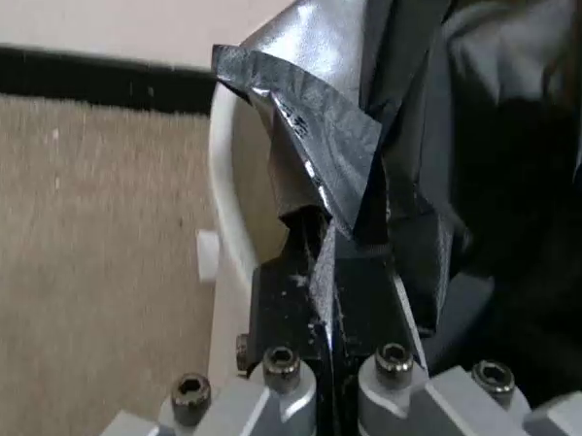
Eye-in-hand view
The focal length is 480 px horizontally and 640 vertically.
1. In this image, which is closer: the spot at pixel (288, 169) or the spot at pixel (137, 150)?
The spot at pixel (288, 169)
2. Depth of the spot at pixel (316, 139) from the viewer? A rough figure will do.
15 cm
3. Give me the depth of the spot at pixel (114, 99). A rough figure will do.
66 cm
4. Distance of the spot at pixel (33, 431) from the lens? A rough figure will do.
42 cm
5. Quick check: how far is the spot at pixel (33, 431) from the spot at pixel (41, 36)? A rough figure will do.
39 cm
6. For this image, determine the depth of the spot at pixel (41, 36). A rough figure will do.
61 cm
